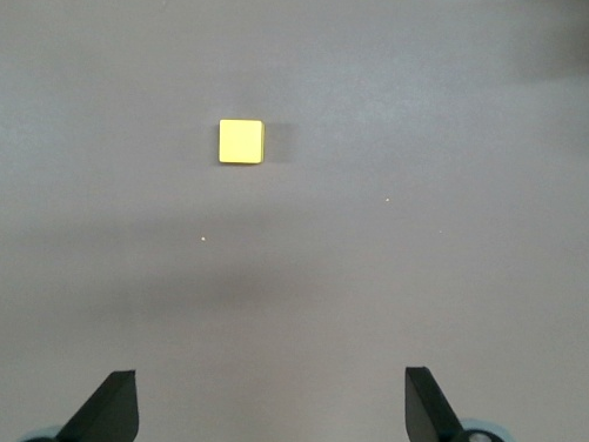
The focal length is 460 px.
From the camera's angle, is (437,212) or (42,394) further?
(42,394)

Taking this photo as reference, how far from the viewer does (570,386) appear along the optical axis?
2.041ft

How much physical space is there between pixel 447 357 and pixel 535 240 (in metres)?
0.197

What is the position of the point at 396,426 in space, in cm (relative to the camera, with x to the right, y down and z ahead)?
(14.3, 28.7, 63.6)

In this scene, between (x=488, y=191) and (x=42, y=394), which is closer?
(x=488, y=191)

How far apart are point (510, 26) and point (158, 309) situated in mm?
582

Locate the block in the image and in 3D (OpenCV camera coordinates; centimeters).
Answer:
(241,141), at (-6.3, -9.5, 54.4)

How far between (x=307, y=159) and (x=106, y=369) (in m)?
0.399

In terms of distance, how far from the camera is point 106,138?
1.913 ft

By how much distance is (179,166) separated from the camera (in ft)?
1.927

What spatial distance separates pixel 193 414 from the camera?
63.9 cm

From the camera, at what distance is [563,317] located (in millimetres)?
607

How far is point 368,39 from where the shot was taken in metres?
0.558

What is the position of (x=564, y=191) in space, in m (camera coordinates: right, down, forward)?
(0.352, -0.039, 0.581)

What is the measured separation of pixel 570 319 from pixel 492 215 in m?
0.182

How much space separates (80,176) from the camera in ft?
1.940

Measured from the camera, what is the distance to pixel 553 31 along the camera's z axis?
55.2cm
